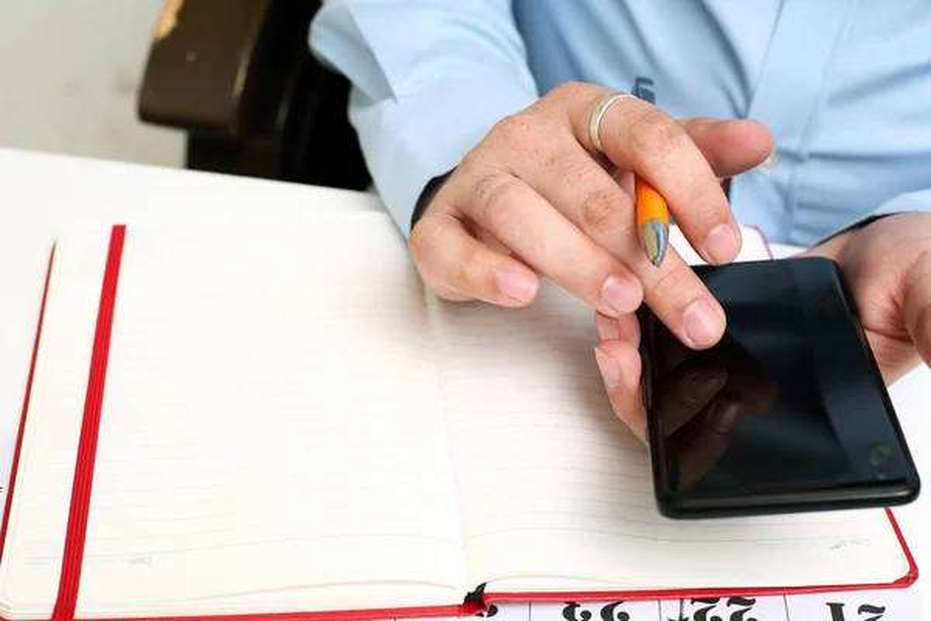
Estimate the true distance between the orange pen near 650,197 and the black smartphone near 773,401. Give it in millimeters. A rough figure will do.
83

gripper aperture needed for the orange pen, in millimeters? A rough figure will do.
10

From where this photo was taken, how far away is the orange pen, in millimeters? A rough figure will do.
469

